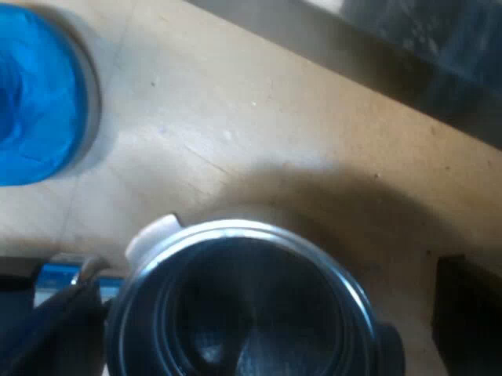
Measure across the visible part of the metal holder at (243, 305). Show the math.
Actual size ≈ 5.6 cm
Edges: (117, 295), (365, 295)
Size in the image = 365 − 117 = 248 px
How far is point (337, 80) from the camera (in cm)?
12.2
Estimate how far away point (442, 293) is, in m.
0.114
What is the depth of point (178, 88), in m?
0.132
